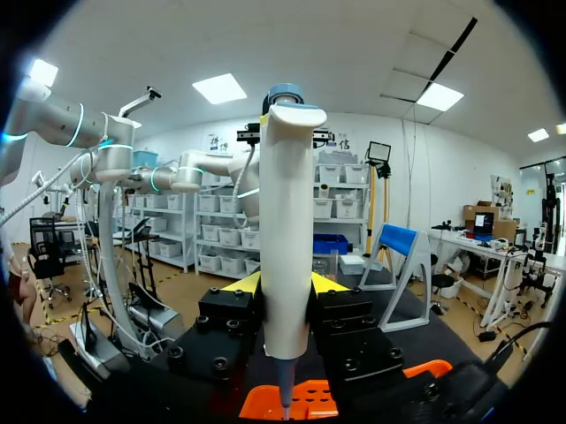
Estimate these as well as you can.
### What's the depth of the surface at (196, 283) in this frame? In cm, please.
218.0 centimeters

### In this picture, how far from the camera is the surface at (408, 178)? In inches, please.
97.8 inches

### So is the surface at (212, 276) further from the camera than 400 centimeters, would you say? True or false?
false

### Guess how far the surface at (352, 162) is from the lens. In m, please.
2.627 meters

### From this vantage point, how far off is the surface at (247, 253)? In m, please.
2.693 meters

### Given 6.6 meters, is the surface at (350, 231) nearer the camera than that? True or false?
true

